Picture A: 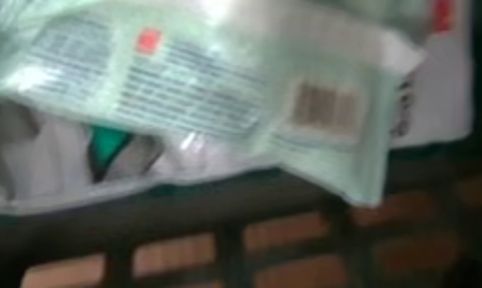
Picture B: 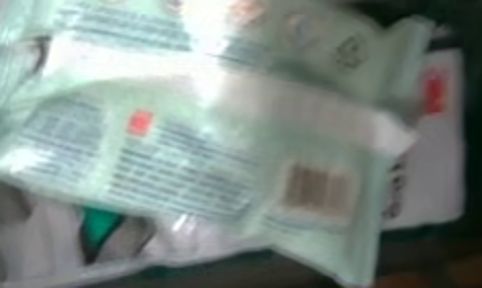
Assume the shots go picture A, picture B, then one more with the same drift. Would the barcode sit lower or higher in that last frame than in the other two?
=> Lower.
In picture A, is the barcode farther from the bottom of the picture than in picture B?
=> Yes.
